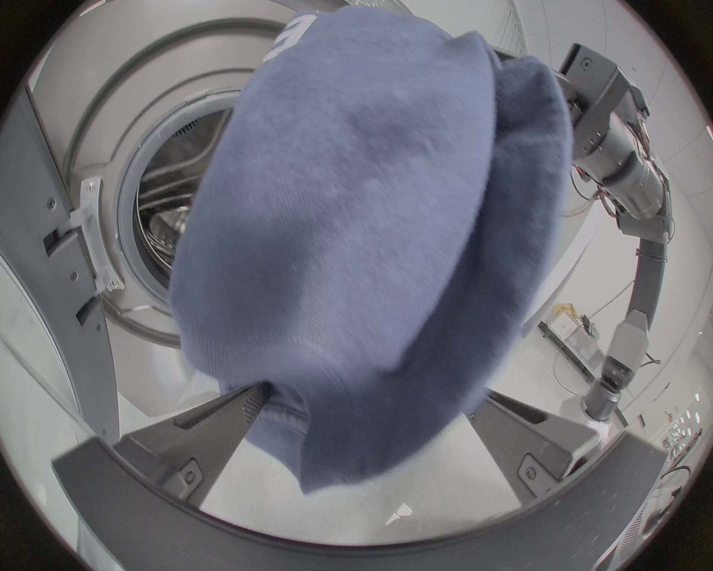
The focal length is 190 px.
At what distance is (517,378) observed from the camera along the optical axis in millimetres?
910

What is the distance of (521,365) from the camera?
105.7cm

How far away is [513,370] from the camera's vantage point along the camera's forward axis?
3.154ft
